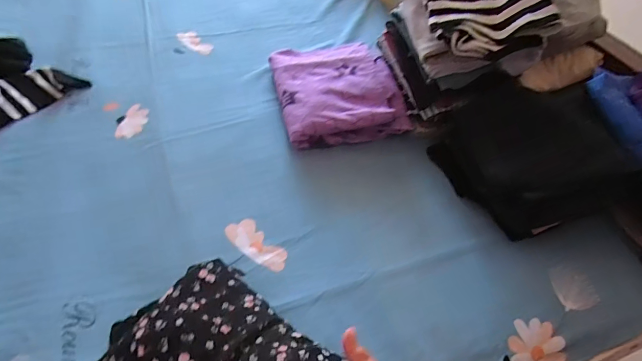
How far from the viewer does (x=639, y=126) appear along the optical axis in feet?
2.018

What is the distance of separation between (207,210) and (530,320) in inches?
20.19

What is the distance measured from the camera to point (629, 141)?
62.4 centimetres

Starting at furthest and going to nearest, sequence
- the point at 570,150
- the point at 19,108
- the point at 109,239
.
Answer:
the point at 19,108
the point at 570,150
the point at 109,239

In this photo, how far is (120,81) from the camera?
0.858 meters

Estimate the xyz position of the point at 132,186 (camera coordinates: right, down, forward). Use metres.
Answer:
(-0.318, 0.010, 0.677)

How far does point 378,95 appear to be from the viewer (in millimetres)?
789

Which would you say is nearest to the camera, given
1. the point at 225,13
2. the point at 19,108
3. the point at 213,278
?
the point at 213,278

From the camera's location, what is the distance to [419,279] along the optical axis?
0.600 meters

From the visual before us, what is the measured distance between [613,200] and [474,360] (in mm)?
360

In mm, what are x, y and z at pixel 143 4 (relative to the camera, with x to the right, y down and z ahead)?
(-468, -465, 1060)

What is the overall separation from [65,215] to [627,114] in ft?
2.956

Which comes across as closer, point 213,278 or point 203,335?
point 203,335

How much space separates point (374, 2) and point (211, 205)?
0.785m

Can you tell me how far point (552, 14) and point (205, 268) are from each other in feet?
2.084

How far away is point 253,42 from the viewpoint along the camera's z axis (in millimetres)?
1015

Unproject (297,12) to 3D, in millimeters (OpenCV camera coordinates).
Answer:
(-66, -478, 1140)

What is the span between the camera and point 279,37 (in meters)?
1.038

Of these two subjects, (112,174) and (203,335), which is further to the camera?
(112,174)

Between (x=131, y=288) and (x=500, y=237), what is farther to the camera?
(x=500, y=237)

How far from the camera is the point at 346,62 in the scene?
0.856m

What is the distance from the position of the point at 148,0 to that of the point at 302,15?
0.415 meters

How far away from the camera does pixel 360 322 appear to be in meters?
0.566
